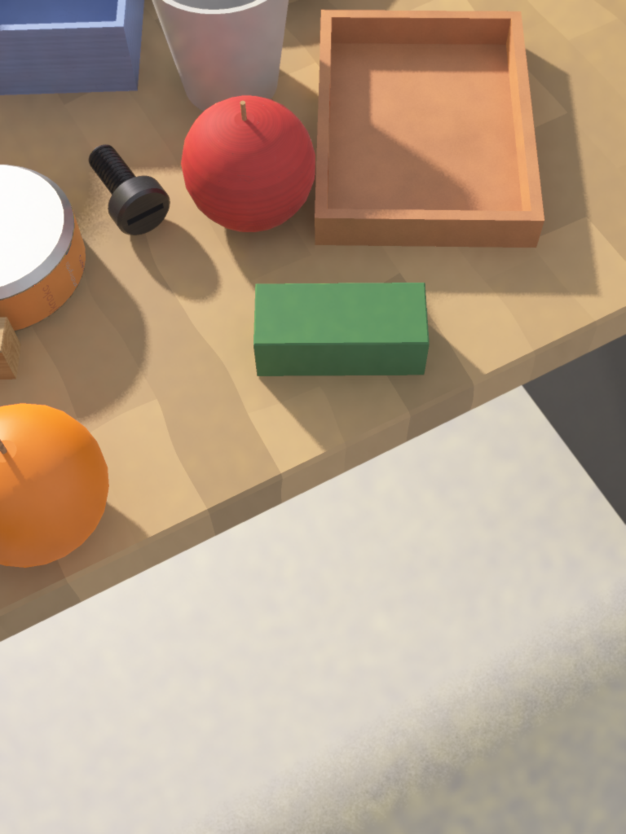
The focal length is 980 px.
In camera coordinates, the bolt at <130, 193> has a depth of 488 millimeters.
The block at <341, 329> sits 449 millimeters from the camera.
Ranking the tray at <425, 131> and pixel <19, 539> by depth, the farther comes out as the tray at <425, 131>.
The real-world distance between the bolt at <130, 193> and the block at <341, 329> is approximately 131 millimeters.
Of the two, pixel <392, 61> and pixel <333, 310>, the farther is pixel <392, 61>.
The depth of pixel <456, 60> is 567 millimeters.
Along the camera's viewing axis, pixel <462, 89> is 556 millimeters out.
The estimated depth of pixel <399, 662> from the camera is 1167 millimeters.
